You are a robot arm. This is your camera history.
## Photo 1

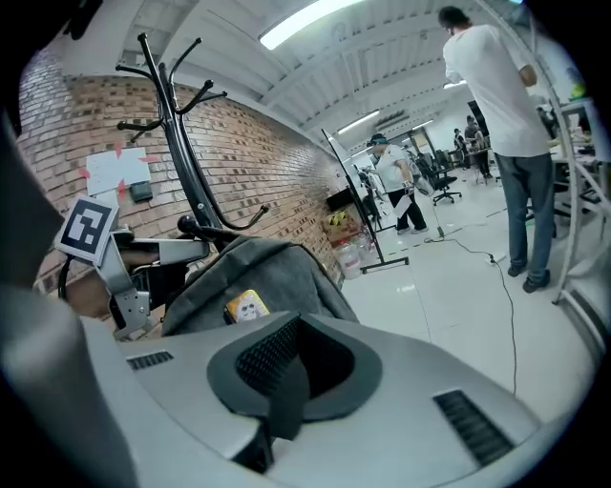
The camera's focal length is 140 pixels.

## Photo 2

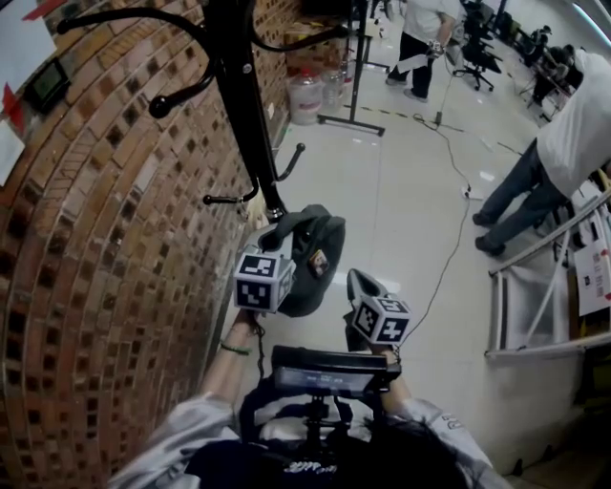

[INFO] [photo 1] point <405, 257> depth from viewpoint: 4.7 feet.
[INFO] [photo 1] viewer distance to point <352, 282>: 5.3 feet.
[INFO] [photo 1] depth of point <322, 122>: 8.7 feet.
